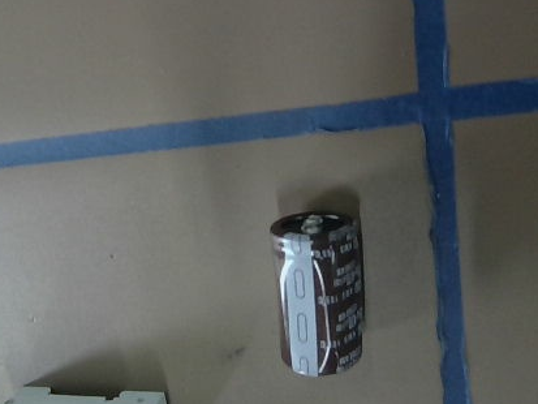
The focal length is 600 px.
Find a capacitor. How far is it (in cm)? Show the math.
Position in the image: (318, 248)
Opposite edges: (314, 213), (328, 374)
Apparent size = √((328 - 314)² + (374 - 213)²) = 162 px
Physical size ≈ 5.6 cm
Distance = focal length × physical size / apparent size = 600 × 5.6 / 162 = 20.7 cm
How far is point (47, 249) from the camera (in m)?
0.255
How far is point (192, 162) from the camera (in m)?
0.227
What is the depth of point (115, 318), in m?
0.257
